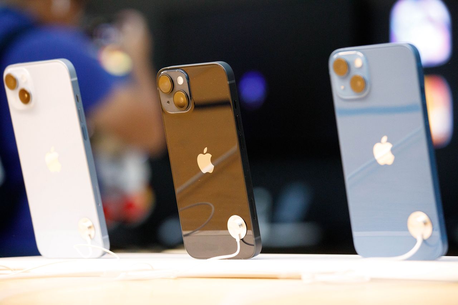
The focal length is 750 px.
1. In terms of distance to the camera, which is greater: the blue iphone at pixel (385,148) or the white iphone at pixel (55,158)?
Farther: the white iphone
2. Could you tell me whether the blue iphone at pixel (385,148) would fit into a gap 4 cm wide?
no
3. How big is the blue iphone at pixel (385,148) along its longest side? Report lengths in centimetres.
Best guess, 14.2 cm.
